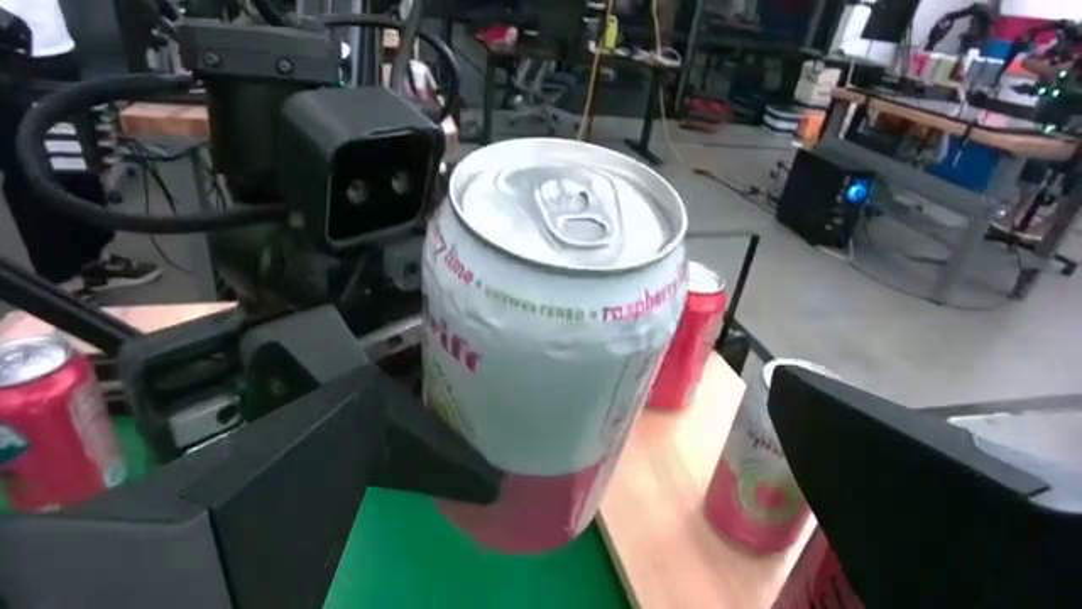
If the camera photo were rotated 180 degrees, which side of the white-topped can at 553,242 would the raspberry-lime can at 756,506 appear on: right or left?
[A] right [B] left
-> B
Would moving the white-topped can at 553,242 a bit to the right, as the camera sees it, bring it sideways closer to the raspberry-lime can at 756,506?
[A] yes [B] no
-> A
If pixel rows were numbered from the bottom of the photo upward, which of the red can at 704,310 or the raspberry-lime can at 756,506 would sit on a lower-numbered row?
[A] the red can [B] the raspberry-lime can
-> B
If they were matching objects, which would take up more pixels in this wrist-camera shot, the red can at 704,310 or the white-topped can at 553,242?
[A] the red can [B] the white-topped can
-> B
